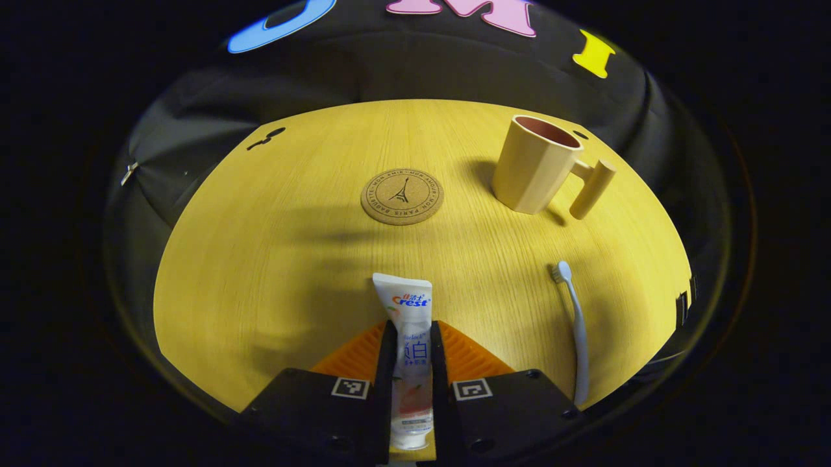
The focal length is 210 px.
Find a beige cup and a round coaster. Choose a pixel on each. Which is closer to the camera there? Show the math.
Beige cup: pixel (541, 148), depth ≈ 14.2 cm
Round coaster: pixel (402, 195), depth ≈ 22.8 cm
Comparison: 14.2 < 22.8
Closer: beige cup
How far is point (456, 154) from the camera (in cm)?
28.0
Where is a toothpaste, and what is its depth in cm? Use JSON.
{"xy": [405, 294], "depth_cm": 12.7}
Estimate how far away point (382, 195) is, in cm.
22.8
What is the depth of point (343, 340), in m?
0.141
